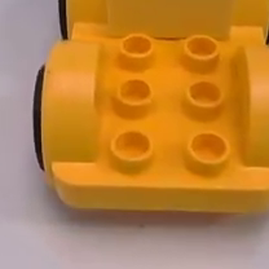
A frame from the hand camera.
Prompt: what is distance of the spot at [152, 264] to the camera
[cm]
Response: around 11.5 cm

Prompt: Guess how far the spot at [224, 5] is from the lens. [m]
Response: around 0.127 m

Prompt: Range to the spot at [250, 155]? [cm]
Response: around 10.7 cm

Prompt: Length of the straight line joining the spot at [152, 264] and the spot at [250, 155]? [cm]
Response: around 3.4 cm

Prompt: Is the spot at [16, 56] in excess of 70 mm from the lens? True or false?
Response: true

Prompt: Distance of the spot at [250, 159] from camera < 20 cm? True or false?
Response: true

